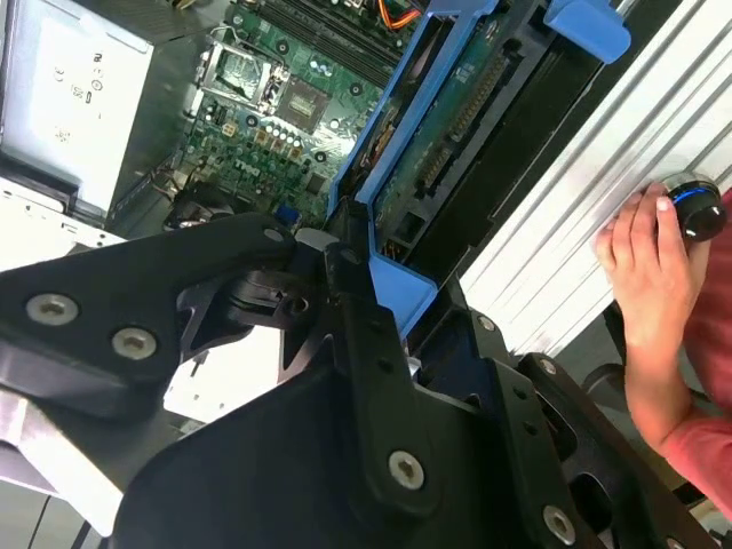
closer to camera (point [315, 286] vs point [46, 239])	point [315, 286]
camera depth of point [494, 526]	7 cm
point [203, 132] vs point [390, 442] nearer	point [390, 442]
